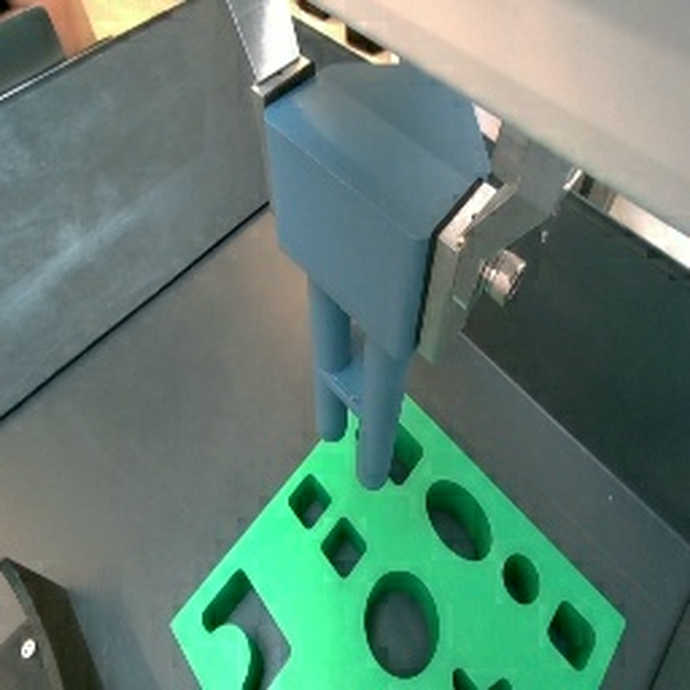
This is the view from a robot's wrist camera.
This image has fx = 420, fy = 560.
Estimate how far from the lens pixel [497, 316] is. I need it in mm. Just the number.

414

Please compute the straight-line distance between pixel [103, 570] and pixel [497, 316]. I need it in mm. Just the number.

405

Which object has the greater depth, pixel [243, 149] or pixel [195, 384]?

pixel [243, 149]

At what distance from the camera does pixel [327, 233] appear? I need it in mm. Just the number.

133

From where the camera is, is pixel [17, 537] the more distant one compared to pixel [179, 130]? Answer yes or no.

no

